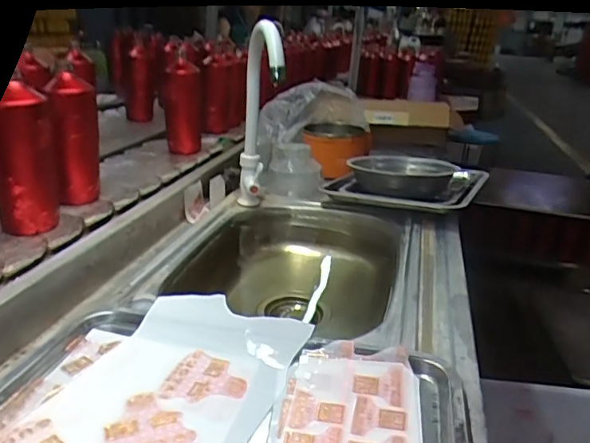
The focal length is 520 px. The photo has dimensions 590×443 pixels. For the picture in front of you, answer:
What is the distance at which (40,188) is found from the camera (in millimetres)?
708

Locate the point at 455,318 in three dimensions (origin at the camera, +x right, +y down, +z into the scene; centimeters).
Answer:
(18.1, 10.9, 58.6)

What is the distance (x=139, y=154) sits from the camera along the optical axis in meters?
1.099

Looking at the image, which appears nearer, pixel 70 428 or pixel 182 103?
pixel 70 428

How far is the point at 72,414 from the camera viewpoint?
426 millimetres

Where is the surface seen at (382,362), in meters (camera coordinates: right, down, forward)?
(0.082, 0.133, 0.492)

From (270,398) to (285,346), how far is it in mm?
69

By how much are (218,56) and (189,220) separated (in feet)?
1.881

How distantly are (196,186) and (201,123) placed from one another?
315mm

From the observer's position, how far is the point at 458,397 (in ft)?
1.429

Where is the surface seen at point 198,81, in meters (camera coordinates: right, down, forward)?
(-0.207, -0.302, 1.124)

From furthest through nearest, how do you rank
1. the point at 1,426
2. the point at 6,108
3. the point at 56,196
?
1. the point at 56,196
2. the point at 6,108
3. the point at 1,426

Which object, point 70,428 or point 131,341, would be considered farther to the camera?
point 131,341

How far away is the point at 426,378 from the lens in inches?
18.91

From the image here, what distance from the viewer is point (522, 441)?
1.163 m

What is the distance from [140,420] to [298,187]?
0.625 m

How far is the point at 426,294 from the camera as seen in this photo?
64.6cm

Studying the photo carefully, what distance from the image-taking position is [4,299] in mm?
528

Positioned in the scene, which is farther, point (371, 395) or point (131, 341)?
point (131, 341)

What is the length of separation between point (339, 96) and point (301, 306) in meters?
0.564

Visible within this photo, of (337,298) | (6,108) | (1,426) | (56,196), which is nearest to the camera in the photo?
(1,426)

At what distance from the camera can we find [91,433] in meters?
0.409

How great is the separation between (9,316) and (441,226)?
2.021 ft
